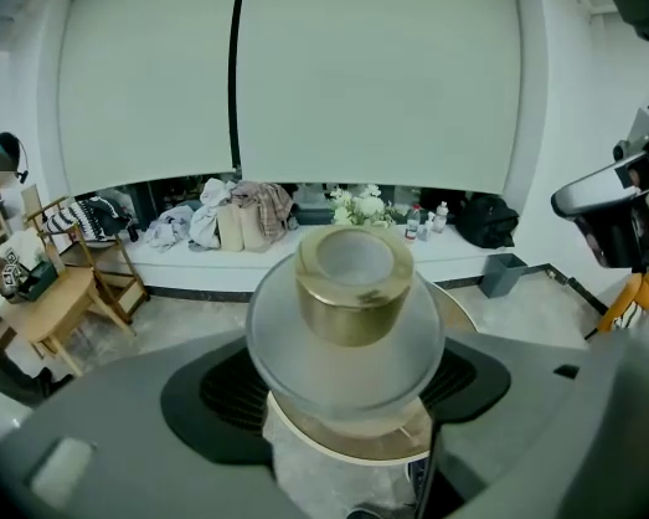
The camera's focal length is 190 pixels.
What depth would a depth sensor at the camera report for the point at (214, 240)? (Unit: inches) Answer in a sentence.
I'd estimate 34.7 inches.
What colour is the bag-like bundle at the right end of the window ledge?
It is black.
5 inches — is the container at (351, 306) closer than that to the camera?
Yes
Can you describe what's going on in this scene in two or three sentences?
A gripper holds a gold-coloured ring-shaped object and a translucent round piece in front of the camera, with a round table below. Behind it is a bright white room with a long ledge holding clothes, bags, flowers and bottles beneath large pale blinds. Wooden furniture stands off to the left.
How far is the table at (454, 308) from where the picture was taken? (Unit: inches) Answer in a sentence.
Its depth is about 21.1 inches.
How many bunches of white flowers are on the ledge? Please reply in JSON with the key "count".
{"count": 1}
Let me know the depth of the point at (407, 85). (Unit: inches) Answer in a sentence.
The camera is 25.6 inches from the point at (407, 85).
